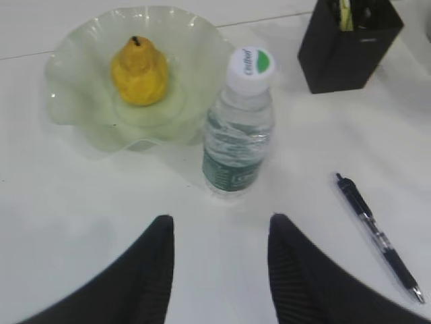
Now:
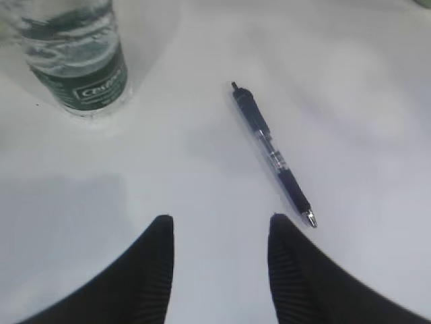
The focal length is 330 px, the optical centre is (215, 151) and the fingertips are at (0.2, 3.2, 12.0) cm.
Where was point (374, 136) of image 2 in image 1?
out of view
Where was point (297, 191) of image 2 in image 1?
[403, 269]
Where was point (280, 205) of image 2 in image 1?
[387, 282]
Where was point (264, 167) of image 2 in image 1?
[370, 247]
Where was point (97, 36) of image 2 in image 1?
[254, 146]
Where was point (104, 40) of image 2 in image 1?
[257, 149]
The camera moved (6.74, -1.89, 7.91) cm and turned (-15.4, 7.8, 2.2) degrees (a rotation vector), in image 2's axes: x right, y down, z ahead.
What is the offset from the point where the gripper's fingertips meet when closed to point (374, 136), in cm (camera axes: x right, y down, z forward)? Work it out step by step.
Match in image 1: out of view, so can't triangulate
Depth by eye ≈ 31.3 cm
Right of the camera ≈ 14.9 cm
Down from the camera ≈ -1.5 cm
Offset = (right, down, depth) − fingertips = (14.9, -1.5, 31.3) − (0.2, 3.2, 12.0) = (14.7, -4.7, 19.3) cm
Between the fingers? no
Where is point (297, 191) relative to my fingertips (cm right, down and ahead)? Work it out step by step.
Match in image 1: (403, 269)
Lens distortion: small
Without the rotation = (403, 269) rotated by (15.4, -7.8, -2.2) degrees = (342, 166)
Shift in x = 342 − 297 = 45 px
Pixels from centre = 342 − 215 = 127 px
Depth = (focal length × move right − pixels from centre × move ahead) ÷ shift = (330 × 6.74 − 127 × 7.91) ÷ 45 = (2224.2 − 1004.57) ÷ 45 = 1219.63 ÷ 45 = 27.1 cm
Right of the camera = (x − centre x) × depth ÷ focal length = (297 − 215) × 27.1 ÷ 330 = 6.7 cm
Down from the camera = (y − centre y) × depth ÷ focal length = (191 − 151) × 27.1 ÷ 330 = 3.3 cm
Offset = (right, down, depth) − fingertips = (6.7, 3.3, 27.1) − (0.2, 3.2, 12.0) = (6.5, 0.1, 15.1) cm
Between the fingers? no
